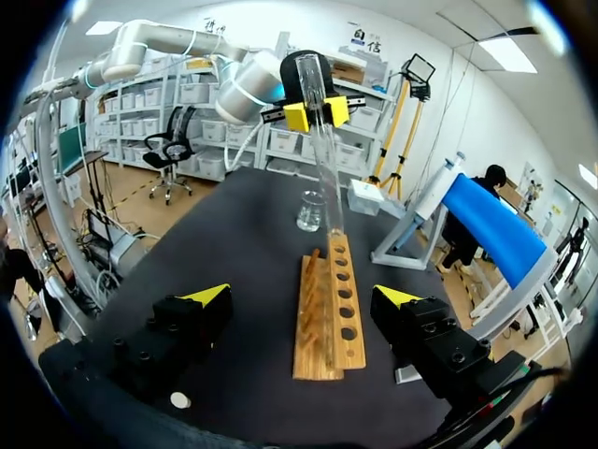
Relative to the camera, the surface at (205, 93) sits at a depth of 1625mm.
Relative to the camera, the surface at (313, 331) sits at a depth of 256mm.
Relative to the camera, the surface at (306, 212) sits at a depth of 465mm.
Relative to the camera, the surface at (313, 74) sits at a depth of 137mm.
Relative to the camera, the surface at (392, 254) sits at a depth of 475mm.
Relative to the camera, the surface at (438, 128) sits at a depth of 1903mm.
